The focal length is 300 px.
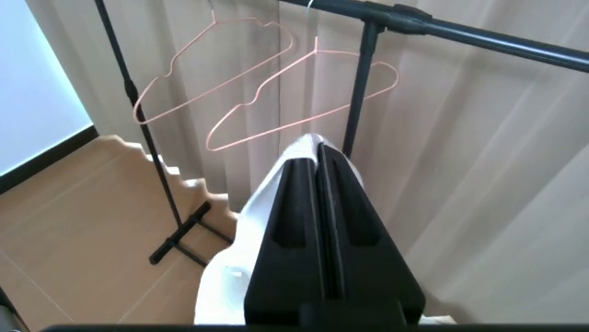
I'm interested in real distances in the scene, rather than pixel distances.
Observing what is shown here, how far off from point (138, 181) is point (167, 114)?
585mm

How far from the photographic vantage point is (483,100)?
0.626 meters

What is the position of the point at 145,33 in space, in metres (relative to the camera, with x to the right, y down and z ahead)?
(-0.555, -0.503, 1.122)

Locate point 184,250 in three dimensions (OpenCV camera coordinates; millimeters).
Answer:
(-521, 404, 1439)

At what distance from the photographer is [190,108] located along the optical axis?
1.236m

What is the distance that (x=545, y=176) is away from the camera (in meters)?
0.643

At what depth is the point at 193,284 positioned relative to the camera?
4.423 ft

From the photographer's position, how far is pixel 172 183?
5.705 feet

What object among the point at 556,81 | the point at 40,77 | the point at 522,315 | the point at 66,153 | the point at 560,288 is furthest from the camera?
the point at 66,153

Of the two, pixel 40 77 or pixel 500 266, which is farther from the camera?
pixel 40 77

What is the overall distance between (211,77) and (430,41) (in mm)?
749

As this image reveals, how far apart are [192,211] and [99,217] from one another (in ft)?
1.575

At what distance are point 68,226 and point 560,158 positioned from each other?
1.945 meters

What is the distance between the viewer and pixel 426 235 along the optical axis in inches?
37.57

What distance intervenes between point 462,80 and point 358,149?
0.331 metres

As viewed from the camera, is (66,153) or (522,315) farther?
(66,153)

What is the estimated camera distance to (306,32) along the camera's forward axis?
791mm

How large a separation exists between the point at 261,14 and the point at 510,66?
1.844ft

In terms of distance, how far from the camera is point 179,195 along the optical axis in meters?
1.677

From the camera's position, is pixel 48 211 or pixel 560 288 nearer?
pixel 560 288

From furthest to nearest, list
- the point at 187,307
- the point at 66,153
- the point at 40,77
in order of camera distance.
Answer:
the point at 66,153, the point at 40,77, the point at 187,307

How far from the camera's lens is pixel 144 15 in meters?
1.070

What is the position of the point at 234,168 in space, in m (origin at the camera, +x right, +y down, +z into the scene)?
(-0.259, 0.007, 1.333)
